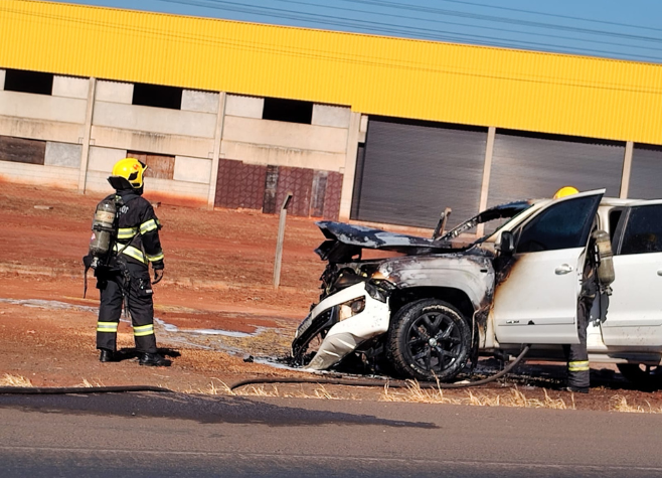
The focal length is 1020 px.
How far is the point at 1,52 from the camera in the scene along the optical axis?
3900 cm

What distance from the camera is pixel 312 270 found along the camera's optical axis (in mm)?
25750

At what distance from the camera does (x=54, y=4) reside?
128 feet

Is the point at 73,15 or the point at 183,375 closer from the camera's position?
the point at 183,375

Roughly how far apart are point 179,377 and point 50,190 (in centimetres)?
3096

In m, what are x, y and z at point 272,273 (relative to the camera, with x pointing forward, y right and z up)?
(24.31, -1.40, -0.81)

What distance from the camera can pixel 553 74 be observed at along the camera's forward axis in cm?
3866

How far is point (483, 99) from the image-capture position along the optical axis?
3897 cm

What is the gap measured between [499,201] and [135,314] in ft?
102

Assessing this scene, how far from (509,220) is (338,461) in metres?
4.85

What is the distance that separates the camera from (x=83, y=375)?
29.3ft

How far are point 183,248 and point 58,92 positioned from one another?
14.9m

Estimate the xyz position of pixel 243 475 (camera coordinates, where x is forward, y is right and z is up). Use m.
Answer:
(5.46, -0.47, -1.26)

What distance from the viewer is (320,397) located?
849cm

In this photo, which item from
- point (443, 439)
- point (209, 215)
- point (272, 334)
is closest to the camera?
point (443, 439)

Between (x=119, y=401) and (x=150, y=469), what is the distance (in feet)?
7.11

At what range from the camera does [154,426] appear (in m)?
6.66

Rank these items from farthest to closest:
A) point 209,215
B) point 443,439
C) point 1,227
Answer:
point 209,215 > point 1,227 > point 443,439

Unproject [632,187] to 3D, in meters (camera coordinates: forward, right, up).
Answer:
(39.69, 11.71, 1.99)

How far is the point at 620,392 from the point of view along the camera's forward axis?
10.3m

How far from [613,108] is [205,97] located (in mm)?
15517

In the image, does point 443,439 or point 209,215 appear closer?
point 443,439

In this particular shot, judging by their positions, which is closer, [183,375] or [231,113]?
[183,375]
